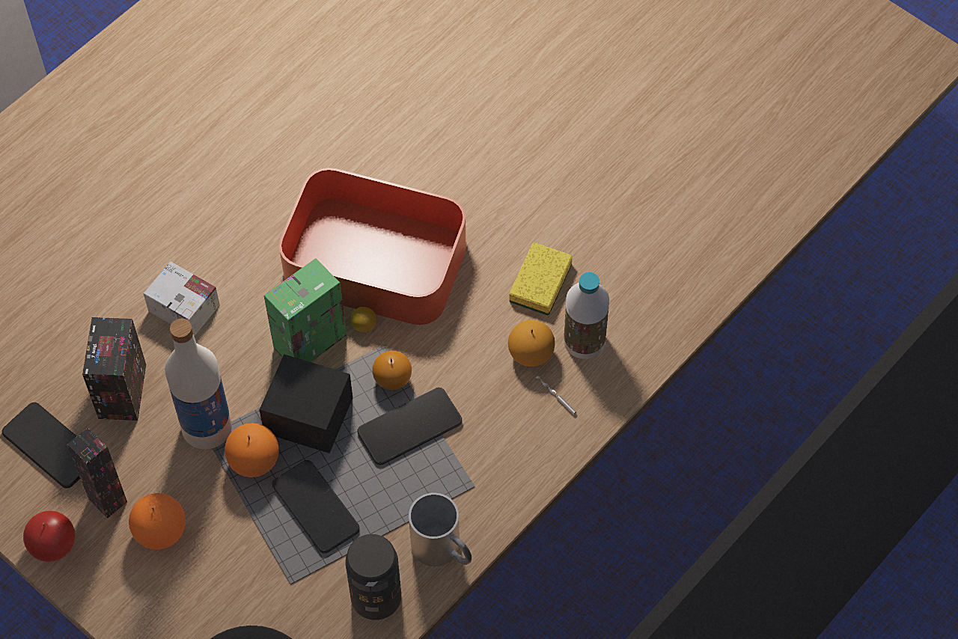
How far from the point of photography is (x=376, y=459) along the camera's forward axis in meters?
3.05

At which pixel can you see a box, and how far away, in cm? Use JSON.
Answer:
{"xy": [97, 472], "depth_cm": 289.6}

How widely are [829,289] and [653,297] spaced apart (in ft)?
3.19

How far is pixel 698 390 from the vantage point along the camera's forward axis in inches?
155.97

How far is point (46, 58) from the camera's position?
4374 millimetres

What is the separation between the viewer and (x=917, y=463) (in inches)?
132.82

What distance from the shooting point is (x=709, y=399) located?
12.964 ft

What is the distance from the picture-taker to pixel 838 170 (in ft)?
10.89

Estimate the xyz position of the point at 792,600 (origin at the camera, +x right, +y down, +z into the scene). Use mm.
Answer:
(491, 441, 3197)

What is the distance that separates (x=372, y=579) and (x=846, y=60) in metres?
1.27

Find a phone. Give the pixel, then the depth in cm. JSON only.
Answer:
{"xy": [43, 442], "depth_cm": 306.8}

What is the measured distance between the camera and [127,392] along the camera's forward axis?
3.02 m

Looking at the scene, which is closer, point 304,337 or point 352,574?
point 352,574

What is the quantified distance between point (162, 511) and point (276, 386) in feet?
0.83

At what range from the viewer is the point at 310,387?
3031 mm

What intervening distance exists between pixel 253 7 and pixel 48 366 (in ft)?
2.48

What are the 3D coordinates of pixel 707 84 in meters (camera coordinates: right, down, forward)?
(0.382, -0.392, 3.407)

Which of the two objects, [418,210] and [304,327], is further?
[418,210]

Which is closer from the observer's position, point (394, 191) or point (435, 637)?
point (394, 191)
